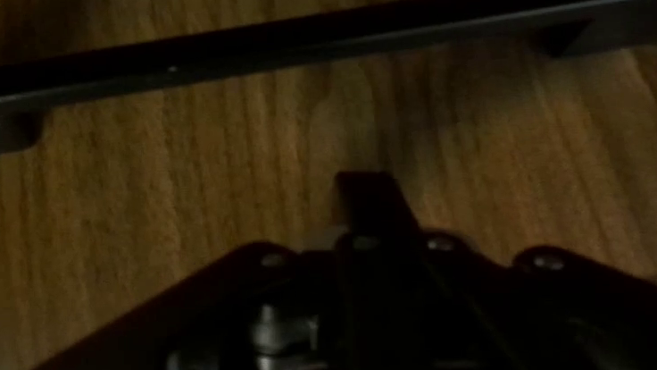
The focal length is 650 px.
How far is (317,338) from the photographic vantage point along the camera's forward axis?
0.127 m

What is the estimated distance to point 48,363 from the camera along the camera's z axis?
3.46 inches

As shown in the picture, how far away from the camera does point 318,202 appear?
9.45 inches

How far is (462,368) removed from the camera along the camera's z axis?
10.1 centimetres

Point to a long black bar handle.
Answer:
(292, 36)
